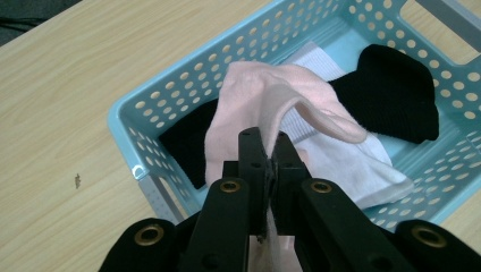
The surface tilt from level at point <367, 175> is 24°.
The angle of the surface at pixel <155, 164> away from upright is 5°.
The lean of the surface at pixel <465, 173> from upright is 2°.
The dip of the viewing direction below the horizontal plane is 74°.
